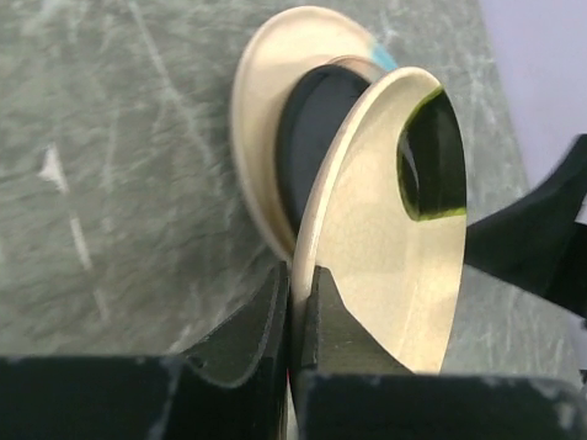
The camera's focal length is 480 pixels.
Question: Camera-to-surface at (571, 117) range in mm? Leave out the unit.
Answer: 639

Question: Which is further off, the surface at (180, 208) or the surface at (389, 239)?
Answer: surface at (180, 208)

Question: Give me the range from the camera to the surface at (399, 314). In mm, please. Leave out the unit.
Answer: 218

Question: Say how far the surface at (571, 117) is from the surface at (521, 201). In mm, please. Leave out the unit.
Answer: 480

